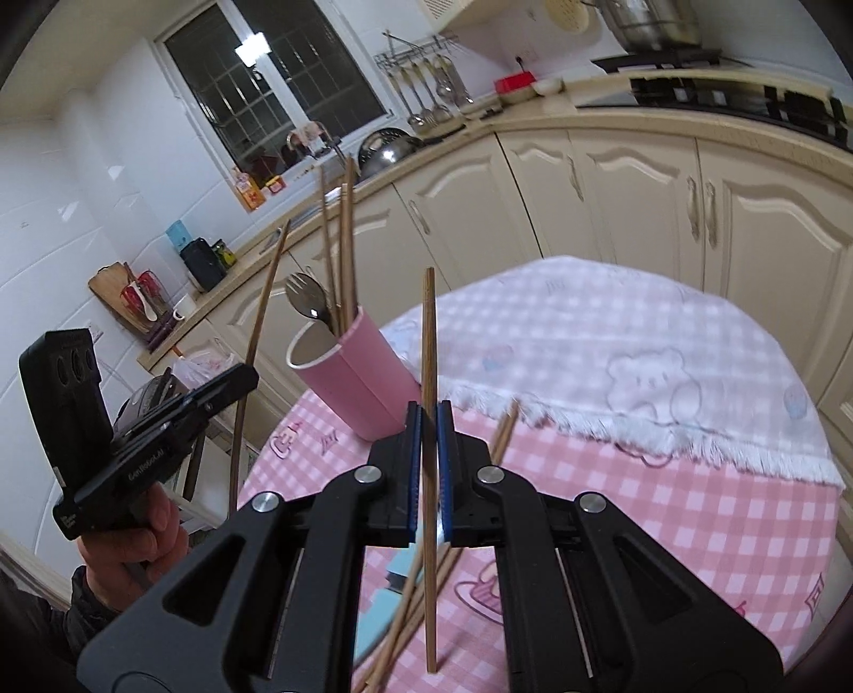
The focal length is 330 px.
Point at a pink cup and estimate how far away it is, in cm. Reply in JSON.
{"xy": [356, 373], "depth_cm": 25.1}
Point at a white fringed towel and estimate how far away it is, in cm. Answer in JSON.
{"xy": [635, 359], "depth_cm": 22.5}
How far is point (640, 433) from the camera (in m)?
0.18
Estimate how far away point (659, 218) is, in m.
0.60
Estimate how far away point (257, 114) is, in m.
1.24
